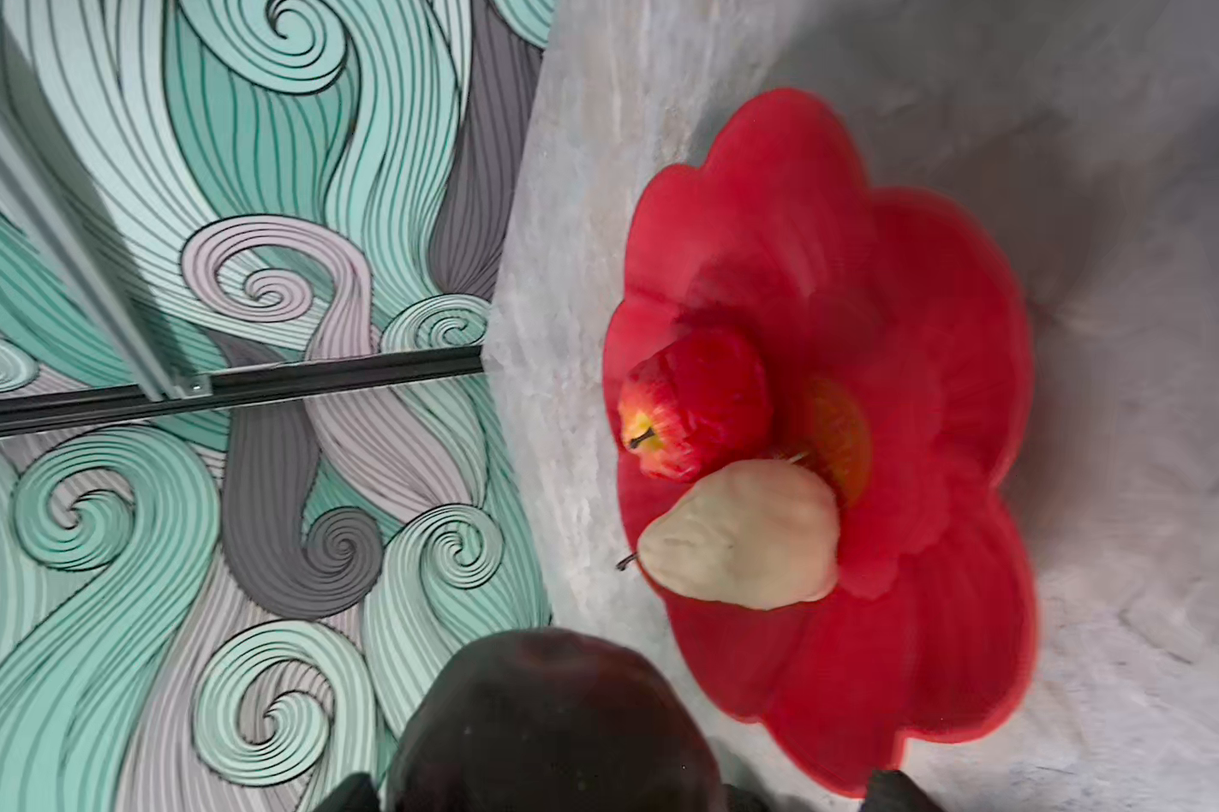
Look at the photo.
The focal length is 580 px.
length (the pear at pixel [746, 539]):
8.7 centimeters.
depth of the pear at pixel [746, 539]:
24.0 centimeters.
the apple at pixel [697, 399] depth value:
25.8 centimeters.
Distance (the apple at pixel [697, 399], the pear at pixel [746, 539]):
6.2 centimeters.
